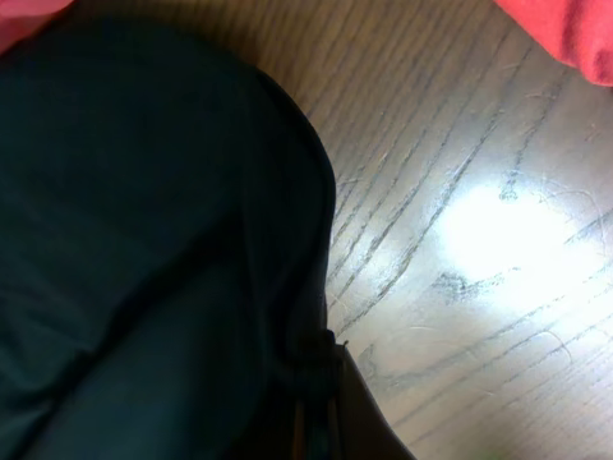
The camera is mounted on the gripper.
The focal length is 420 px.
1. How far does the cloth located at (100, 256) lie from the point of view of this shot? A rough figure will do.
The cloth located at (100, 256) sits about 0.20 m away.
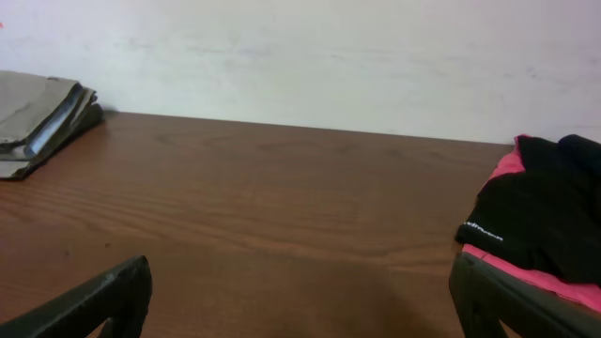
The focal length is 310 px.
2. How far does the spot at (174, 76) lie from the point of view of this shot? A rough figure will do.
The spot at (174, 76) sits about 0.60 m away.
